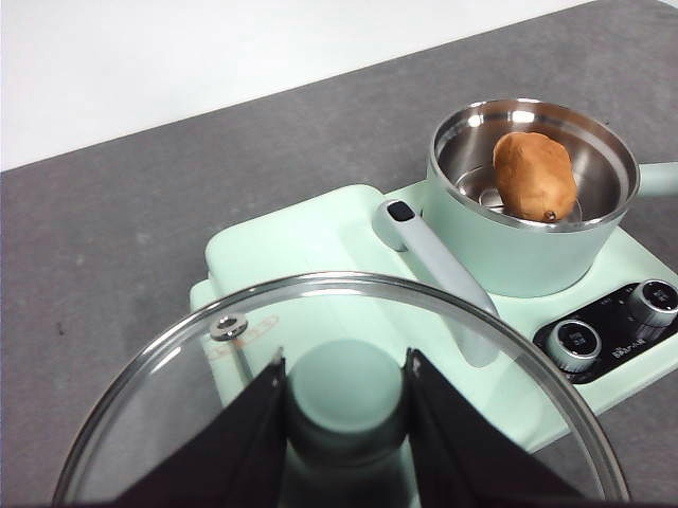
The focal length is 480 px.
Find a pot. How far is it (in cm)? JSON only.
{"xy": [516, 256], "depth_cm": 35.7}
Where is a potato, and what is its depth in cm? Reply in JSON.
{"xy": [533, 166], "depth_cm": 37.3}
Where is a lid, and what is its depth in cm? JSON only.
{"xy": [344, 328], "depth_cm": 19.6}
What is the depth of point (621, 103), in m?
0.671
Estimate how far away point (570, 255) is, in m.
0.356
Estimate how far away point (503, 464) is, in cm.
7.4
